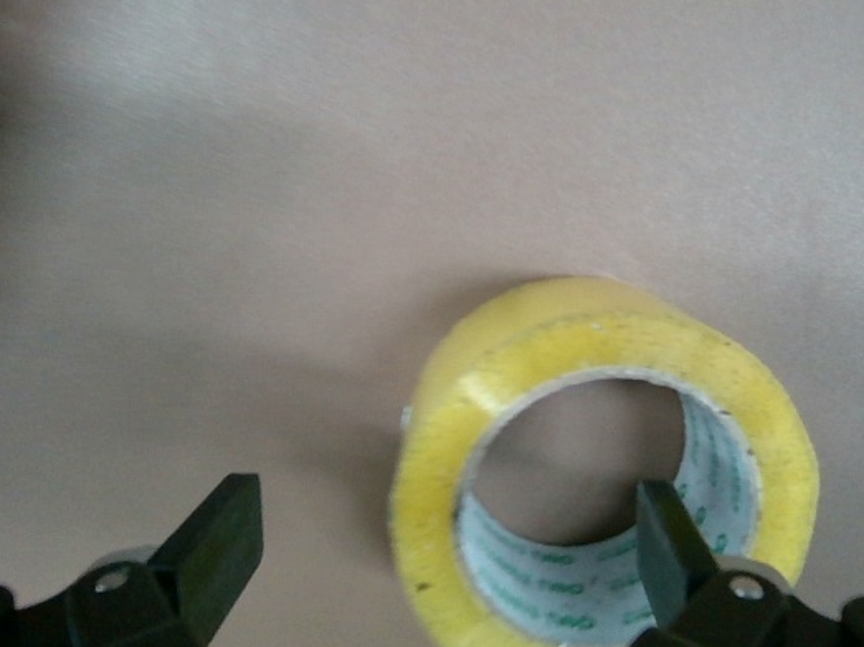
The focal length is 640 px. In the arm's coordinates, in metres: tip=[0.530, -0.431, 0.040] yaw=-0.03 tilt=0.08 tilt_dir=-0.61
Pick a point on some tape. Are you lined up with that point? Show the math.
Tape: at (494, 595)
Spot straight below the gripper: (450, 514)
Offset right in the image ≈ 0.012 m
Offset up in the image ≈ -0.023 m
Image right, in the arm's axes = (cos(yaw), sin(yaw)) = (cos(-0.03), sin(-0.03)) = (1.000, -0.030)
Image up, in the arm's axes = (-sin(yaw), cos(yaw)) = (0.030, 1.000)
Move = offset right * image right + offset up * image up = 0.012 * (1.000, -0.030) + (-0.023) * (0.030, 1.000) = (0.011, -0.023) m
New position = tip + move = (0.530, -0.431) + (0.011, -0.023) = (0.541, -0.454) m
Distance to move = sqrt(0.011^2 + (-0.023)^2) = 0.025 m
Lined up (within 0.02 m)? 0.025 >= 0.02, so no
